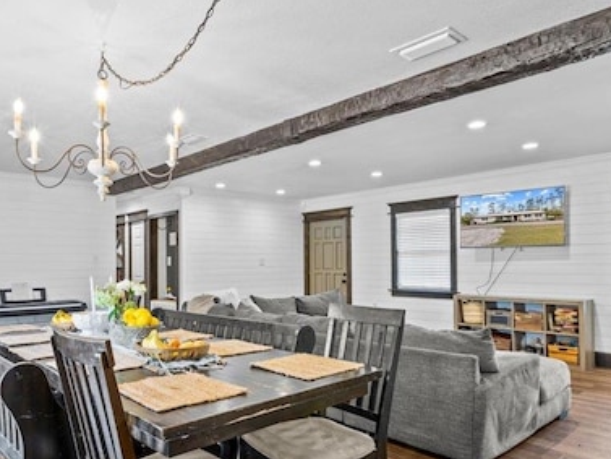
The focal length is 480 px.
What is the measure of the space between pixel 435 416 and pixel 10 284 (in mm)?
5560

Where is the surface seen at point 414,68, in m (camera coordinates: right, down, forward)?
(0.69, -1.04, 3.37)

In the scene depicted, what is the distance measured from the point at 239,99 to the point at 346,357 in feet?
7.24

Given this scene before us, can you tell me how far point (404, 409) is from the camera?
10.8 feet

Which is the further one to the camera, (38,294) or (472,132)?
(38,294)

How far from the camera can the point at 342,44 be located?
2943 mm

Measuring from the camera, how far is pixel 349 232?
8642 mm

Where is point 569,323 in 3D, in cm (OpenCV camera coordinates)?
(308, 114, 610)

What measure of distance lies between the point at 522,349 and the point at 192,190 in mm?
5160

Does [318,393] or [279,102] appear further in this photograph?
[279,102]

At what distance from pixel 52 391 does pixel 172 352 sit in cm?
51

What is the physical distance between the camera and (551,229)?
6.45m

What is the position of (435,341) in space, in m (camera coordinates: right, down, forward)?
(0.84, 0.75, 3.31)

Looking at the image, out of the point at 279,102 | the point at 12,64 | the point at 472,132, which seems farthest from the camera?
the point at 472,132

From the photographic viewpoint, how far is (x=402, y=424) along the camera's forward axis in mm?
3292

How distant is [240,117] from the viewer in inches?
166

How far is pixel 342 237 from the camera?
881cm

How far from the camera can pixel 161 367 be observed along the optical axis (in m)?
1.97

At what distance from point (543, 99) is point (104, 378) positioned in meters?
3.93

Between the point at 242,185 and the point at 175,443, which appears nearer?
the point at 175,443

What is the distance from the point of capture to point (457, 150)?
568cm

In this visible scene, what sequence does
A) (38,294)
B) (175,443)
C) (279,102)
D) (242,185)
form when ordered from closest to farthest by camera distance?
1. (175,443)
2. (279,102)
3. (38,294)
4. (242,185)

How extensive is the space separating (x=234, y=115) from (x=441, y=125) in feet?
6.30
